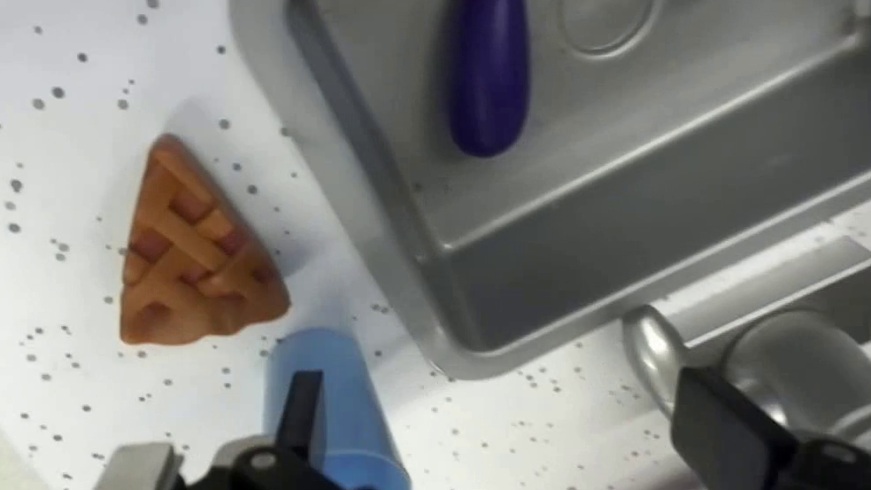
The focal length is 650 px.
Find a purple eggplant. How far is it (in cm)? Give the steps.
Position in the image: (491, 47)
Endpoints: (453, 76), (530, 79)
Apparent size = √((530 − 453)² + (79 − 76)²) = 77 px
Real size ≈ 2.9 cm
Depth = focal length × real size / apparent size = 650 × 2.9 / 77 = 24.5 cm
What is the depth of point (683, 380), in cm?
15.8
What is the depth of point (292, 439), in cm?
12.4
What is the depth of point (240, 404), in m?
0.269
